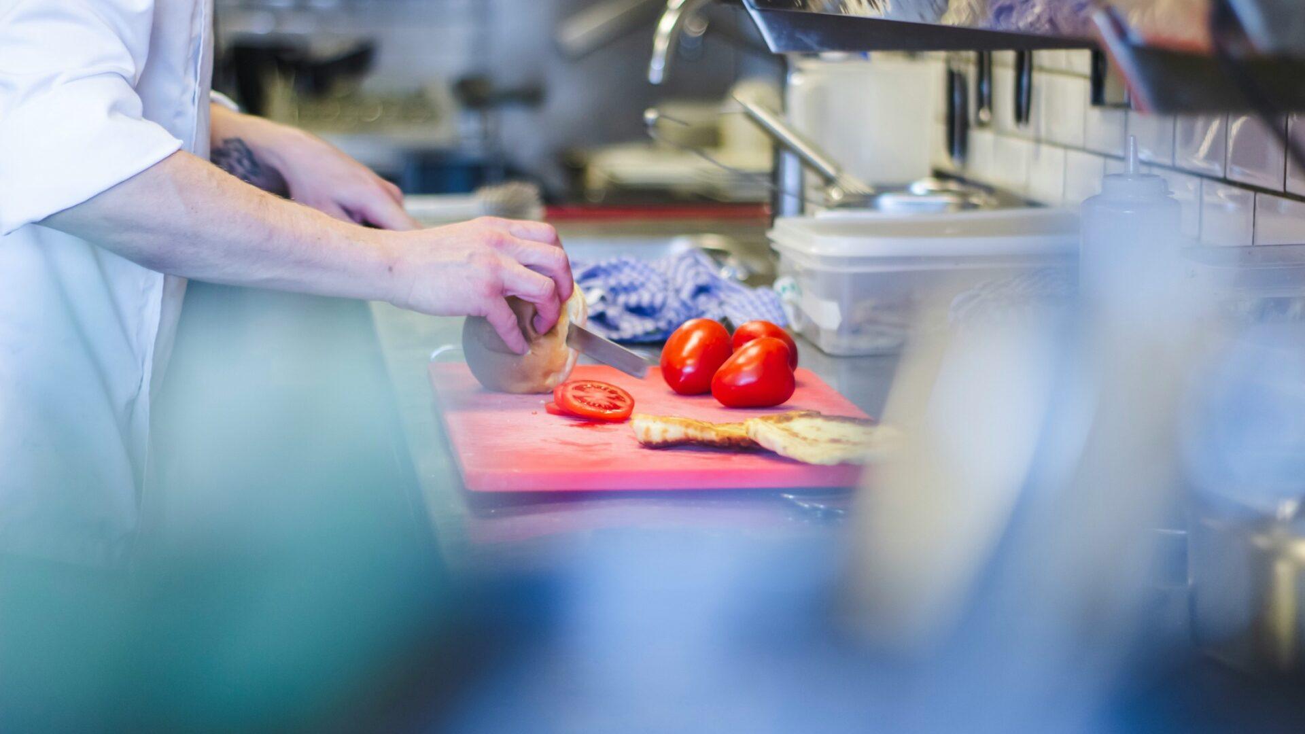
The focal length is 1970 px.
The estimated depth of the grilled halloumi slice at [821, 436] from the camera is 1.73 m.
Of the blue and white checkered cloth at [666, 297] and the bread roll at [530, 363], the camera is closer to the bread roll.
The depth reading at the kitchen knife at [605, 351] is 1.98 m.
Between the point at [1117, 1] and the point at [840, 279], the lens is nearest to the point at [1117, 1].
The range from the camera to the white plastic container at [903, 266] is 2.11 m.
